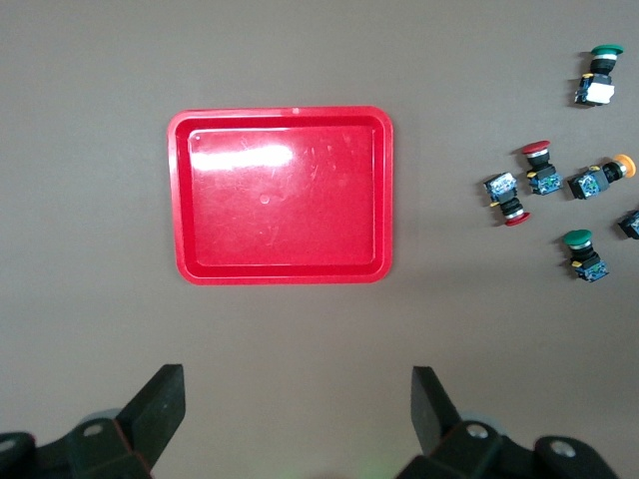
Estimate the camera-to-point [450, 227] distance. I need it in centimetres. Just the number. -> 61.9
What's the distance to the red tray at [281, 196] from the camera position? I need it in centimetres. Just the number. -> 60.8
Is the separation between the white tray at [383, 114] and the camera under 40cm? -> no white tray in view
